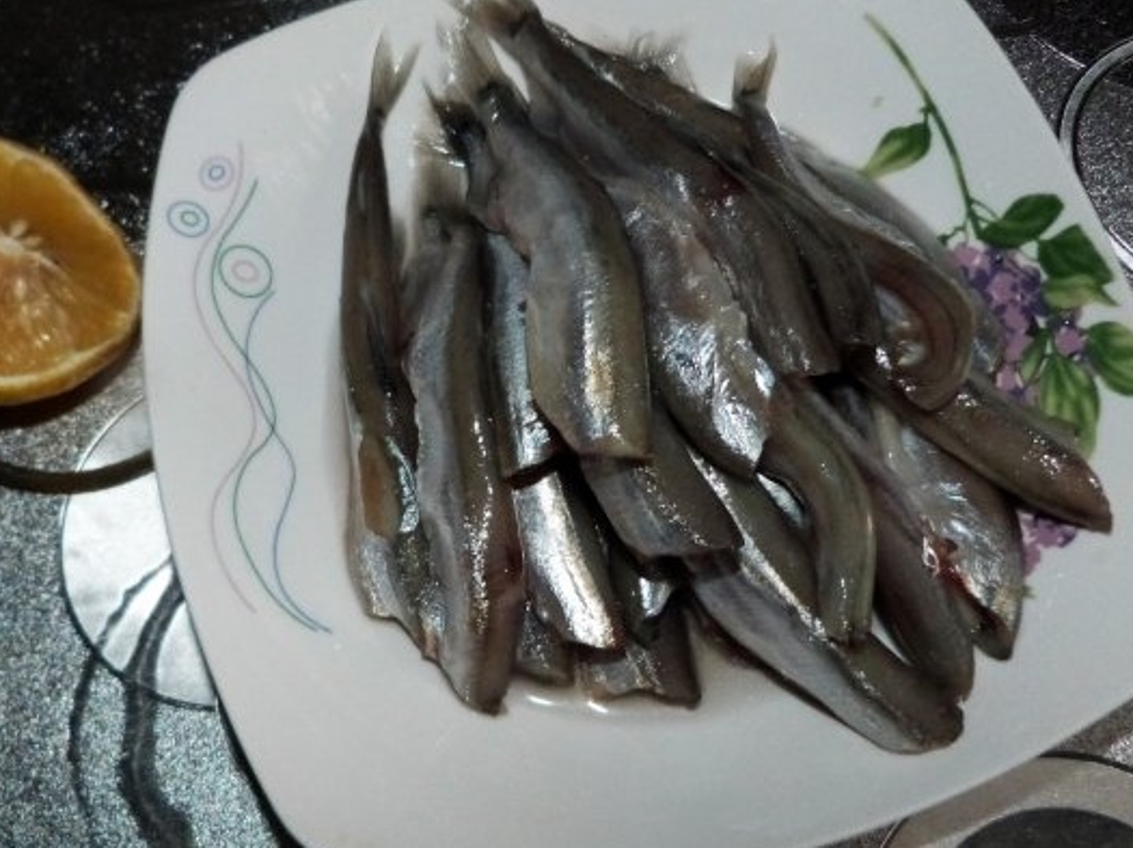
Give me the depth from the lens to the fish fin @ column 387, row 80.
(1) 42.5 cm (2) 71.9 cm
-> 1
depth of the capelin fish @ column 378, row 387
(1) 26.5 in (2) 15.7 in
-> 2
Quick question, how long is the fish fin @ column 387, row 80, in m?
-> 0.018 m
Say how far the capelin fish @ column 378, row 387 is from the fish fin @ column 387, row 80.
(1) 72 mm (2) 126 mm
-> 1
